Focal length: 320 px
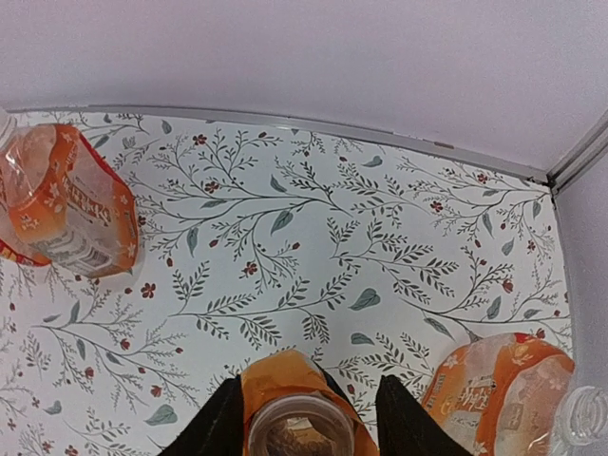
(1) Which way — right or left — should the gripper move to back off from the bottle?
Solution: right
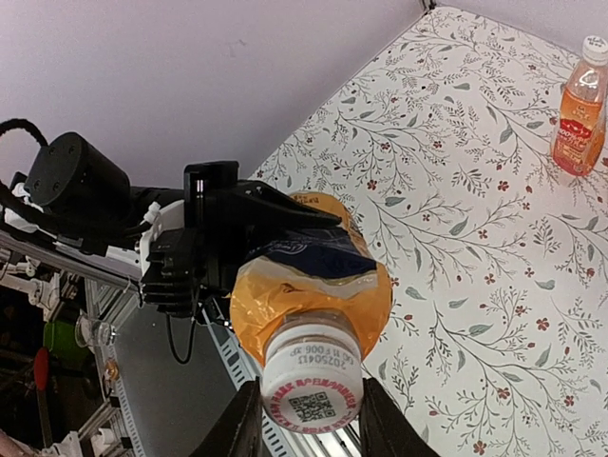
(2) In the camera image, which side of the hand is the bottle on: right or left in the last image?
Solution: right
